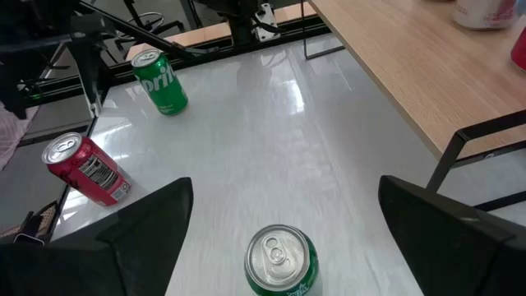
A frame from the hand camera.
Question: After img = np.fliplr(img), which side of the red-sided can located at <76, 159> is the black frame rail located at <481, 130> on, left or right?
Answer: left

Question: Which side of the red can located at <519, 48>, right or left in the camera view, faces away from the red-sided can located at <76, 159>?
Answer: right

Question: If the photo were flipped upside down, which of the red can located at <519, 48> or the red-sided can located at <76, 159> would end up nearer the top edge?
Answer: the red-sided can

Question: Applying a synthetic depth-of-field filter focused right near the lens, which would lose less detail, the red-sided can located at <76, 159> or the black frame rail located at <481, 130>?
Answer: the black frame rail

Question: A graduated filter darkens the photo progressively toward its bottom edge. Which of the red can located at <519, 48> or the red-sided can located at <76, 159> gets darkened more?
Answer: the red-sided can

Question: To get closer to the black frame rail located at <481, 130>, which way should the gripper slide sideways in the camera's view, right or left?
Answer: right

